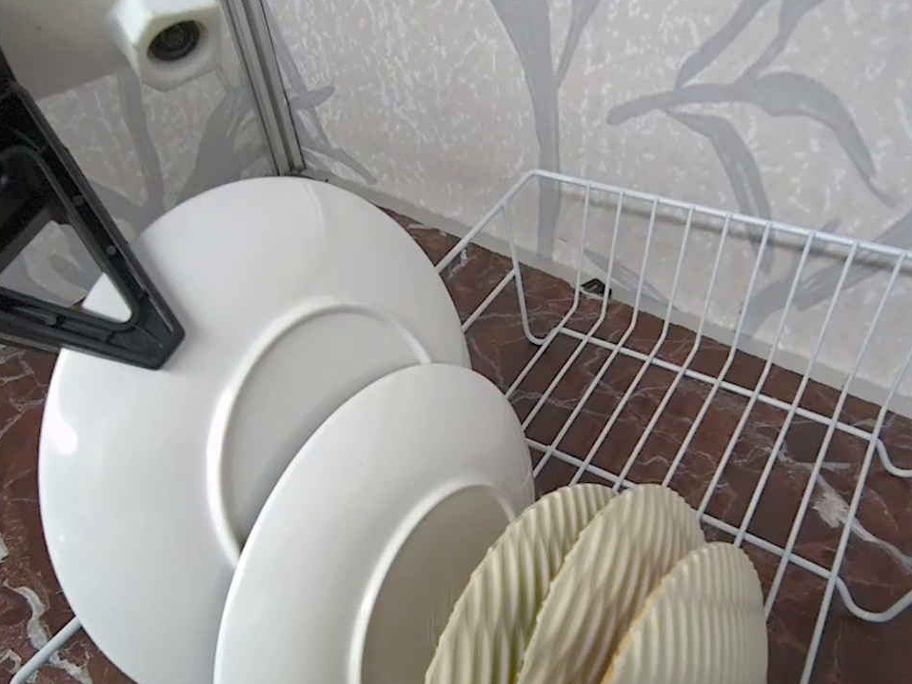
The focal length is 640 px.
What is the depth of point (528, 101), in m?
0.57
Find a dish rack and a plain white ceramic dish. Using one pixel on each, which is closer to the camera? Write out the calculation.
Dish rack: at (738, 358), depth ≈ 51.0 cm
Plain white ceramic dish: at (300, 287), depth ≈ 23.3 cm
Comparison: 23.3 < 51.0
Closer: plain white ceramic dish
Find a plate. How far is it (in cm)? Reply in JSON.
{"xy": [643, 533], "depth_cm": 24.8}
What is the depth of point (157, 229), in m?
0.21
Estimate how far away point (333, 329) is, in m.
0.24
